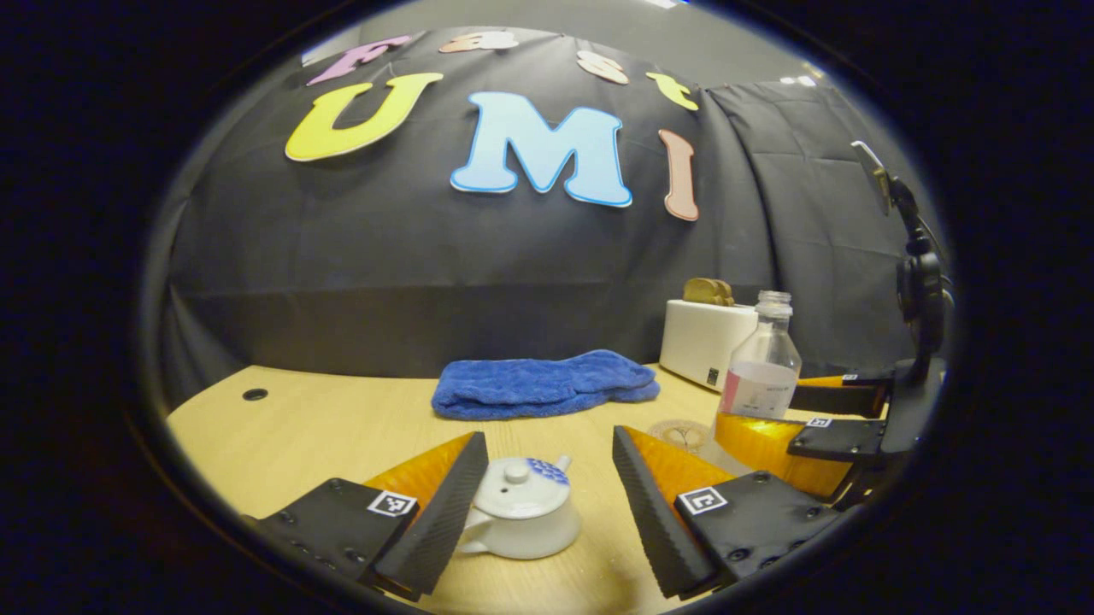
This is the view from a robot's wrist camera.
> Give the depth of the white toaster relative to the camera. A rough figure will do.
46 centimetres
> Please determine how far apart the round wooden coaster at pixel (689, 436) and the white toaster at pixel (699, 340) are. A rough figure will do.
25 centimetres
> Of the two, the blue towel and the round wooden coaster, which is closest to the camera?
the round wooden coaster
